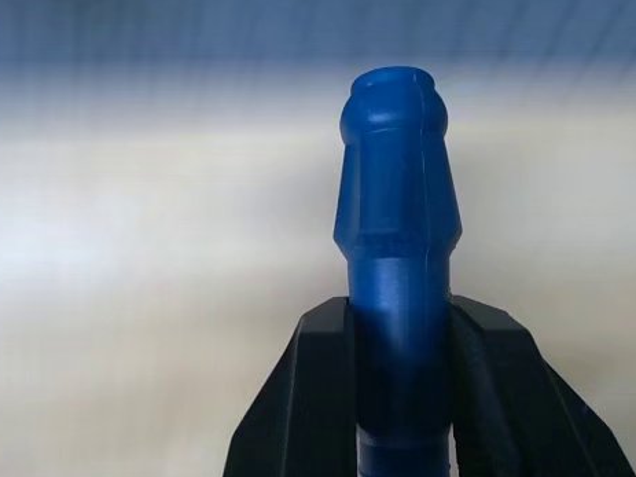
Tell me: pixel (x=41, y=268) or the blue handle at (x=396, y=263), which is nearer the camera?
blue handle at (x=396, y=263)
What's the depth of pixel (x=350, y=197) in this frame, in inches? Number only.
3.7
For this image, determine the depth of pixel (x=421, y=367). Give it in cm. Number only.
8.6
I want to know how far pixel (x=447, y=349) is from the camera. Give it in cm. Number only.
8.9
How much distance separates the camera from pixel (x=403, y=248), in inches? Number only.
3.4
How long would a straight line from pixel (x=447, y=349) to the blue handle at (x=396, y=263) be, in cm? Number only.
1.7
